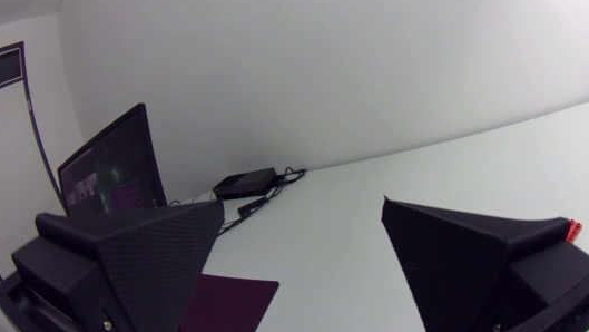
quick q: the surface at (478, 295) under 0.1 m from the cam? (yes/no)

Yes.

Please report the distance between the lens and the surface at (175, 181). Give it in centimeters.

126

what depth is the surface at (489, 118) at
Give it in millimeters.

627

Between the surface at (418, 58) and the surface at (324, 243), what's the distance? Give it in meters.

0.58

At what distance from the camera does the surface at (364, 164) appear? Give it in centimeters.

81

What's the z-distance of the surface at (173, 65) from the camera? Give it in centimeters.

95

